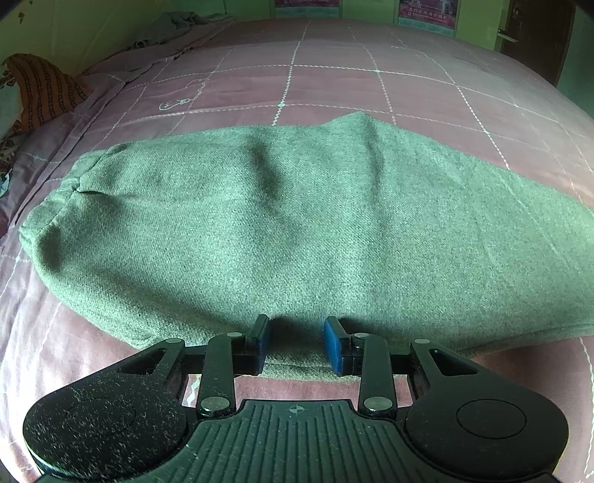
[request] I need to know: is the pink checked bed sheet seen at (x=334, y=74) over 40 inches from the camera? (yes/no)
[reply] No
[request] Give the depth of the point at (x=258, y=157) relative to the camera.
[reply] 9.7 inches
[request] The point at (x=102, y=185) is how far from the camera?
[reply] 8.0 inches
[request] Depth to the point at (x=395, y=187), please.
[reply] 8.9 inches
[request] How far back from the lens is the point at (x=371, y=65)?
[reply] 16.9 inches
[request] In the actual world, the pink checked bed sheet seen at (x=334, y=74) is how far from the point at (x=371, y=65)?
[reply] 3.9 inches
